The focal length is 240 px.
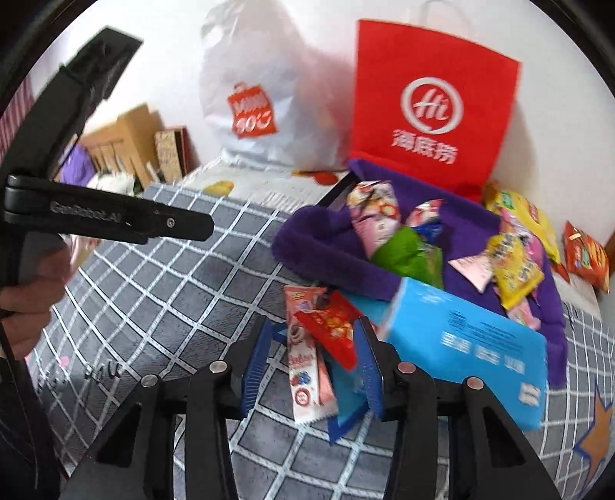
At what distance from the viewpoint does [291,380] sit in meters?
0.16

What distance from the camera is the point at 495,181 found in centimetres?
33.6

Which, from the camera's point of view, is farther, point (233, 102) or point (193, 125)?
point (193, 125)

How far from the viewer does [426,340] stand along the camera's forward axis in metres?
0.13

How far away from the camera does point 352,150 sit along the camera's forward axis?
35.0cm

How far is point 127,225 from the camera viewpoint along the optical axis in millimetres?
77

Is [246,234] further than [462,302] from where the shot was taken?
Yes

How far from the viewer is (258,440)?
0.441 ft

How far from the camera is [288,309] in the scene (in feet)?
0.66

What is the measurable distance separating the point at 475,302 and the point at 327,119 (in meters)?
0.33

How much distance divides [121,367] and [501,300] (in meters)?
0.39

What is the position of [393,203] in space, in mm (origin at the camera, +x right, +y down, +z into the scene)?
(84, -62, 234)

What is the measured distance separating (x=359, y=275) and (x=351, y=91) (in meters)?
0.37

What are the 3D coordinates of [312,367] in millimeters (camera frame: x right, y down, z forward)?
(0, 77, 162)

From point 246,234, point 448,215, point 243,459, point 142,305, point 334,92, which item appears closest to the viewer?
point 243,459

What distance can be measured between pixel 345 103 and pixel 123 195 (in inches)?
16.47

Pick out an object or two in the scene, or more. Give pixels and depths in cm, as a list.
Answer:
- small blue packet (346, 412): 15.4 cm
- pink-and-white packet (307, 369): 16.2 cm
- purple plush basket (307, 247): 21.9 cm
- red packet (334, 326): 16.3 cm
- blue tissue pack (461, 346): 12.7 cm

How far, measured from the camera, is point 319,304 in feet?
0.63
